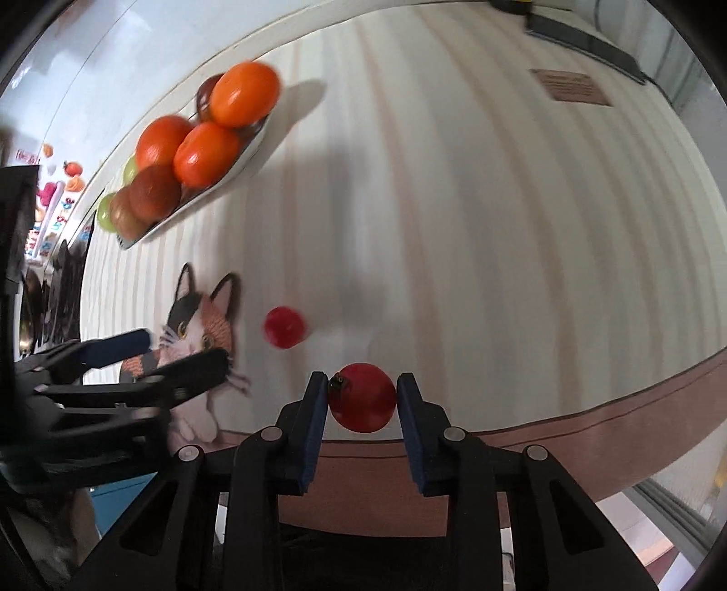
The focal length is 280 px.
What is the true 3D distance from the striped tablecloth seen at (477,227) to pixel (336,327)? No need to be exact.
4 inches
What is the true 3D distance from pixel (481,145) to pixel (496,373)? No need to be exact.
6 inches
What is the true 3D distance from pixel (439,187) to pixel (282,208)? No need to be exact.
5 inches
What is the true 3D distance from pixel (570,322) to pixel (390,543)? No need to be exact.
7 inches
